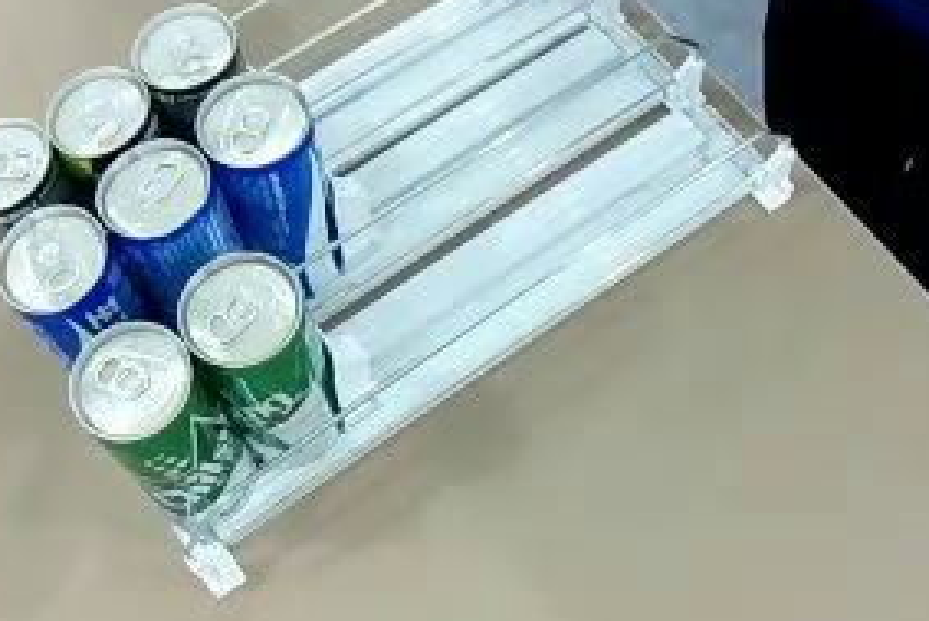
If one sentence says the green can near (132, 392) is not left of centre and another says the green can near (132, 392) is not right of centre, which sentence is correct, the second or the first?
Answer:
the second
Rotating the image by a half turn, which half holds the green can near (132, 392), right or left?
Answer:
right
